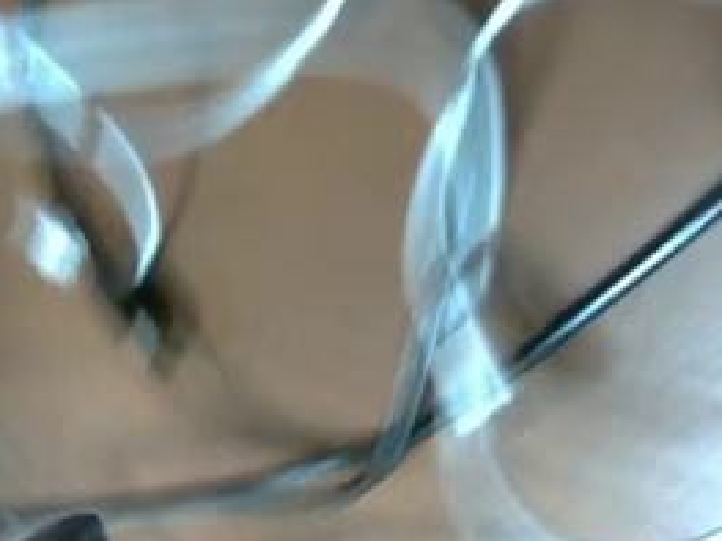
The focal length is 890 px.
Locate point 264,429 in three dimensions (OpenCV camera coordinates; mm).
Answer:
(-25, 42, 243)

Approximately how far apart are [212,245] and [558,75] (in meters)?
0.117

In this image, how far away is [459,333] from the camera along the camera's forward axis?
0.599 ft

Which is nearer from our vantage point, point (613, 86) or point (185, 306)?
point (613, 86)

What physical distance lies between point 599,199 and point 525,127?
0.020m

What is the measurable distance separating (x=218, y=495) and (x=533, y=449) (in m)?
0.123

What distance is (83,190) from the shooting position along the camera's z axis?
284mm

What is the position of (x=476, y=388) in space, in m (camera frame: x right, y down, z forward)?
(0.024, 0.024, 0.183)

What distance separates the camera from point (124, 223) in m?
0.271

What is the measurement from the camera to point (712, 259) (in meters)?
0.139

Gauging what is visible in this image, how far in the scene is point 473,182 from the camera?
171mm

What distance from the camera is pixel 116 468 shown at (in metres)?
0.313

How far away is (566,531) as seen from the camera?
0.174 meters

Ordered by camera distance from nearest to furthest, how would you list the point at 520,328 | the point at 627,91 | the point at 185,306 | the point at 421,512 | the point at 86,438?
the point at 627,91, the point at 520,328, the point at 421,512, the point at 185,306, the point at 86,438

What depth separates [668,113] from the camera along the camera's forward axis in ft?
0.455

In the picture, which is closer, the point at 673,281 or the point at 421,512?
the point at 673,281

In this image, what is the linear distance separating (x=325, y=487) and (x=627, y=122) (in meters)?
0.128

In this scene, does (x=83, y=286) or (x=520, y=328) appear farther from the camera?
(x=83, y=286)

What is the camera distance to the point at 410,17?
0.174 metres

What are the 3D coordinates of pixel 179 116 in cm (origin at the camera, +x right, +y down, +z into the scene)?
(-4.6, -4.0, 23.7)

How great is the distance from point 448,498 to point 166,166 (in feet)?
0.386

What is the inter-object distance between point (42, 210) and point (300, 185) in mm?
133

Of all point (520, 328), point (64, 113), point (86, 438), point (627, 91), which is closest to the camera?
point (627, 91)
